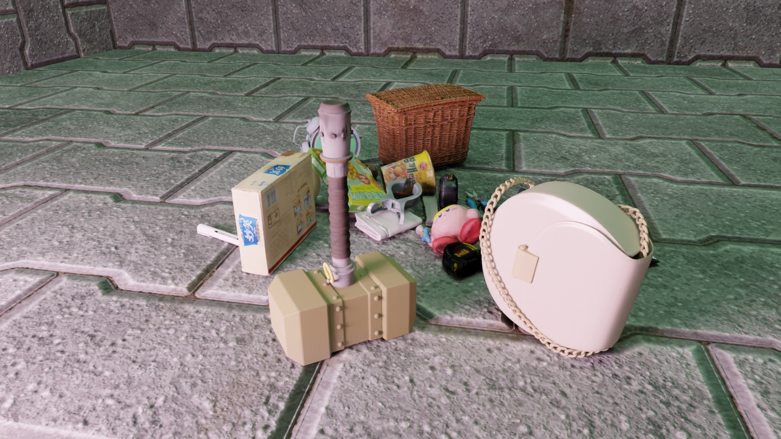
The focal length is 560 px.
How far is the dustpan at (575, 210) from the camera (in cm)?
102.4
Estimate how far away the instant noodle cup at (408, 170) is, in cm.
122.6
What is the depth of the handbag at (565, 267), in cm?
75.5
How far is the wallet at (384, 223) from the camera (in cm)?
108.2
